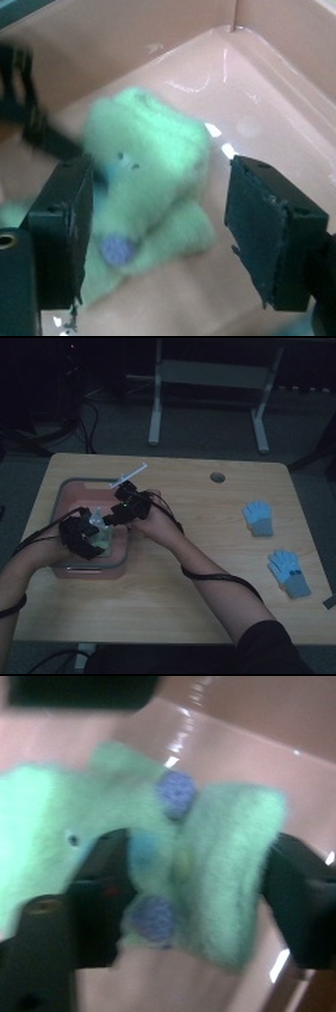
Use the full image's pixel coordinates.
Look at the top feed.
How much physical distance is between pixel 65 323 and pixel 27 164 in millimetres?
106

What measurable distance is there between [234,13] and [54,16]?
127 mm

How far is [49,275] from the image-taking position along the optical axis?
0.07 metres

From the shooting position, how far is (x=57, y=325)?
7.12 inches

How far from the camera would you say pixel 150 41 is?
0.24m

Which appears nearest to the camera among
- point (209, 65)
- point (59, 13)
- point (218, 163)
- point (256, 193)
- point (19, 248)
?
point (19, 248)

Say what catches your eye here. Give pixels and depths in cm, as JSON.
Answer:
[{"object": "pink bin", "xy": [298, 128], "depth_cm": 22.1}]

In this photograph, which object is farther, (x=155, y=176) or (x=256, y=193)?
(x=155, y=176)

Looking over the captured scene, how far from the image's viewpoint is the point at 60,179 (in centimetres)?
8.7

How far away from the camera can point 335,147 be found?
213 mm

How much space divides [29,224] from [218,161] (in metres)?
0.16

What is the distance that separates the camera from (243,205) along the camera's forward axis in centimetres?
9.6

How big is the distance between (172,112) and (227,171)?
0.06 meters

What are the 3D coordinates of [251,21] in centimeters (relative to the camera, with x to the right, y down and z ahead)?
(5.7, -10.2, 24.7)

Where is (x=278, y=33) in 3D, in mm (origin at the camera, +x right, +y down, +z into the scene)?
(72, -88, 235)

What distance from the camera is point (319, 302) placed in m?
0.07

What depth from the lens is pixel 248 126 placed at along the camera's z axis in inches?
8.83

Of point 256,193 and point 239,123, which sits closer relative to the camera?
point 256,193
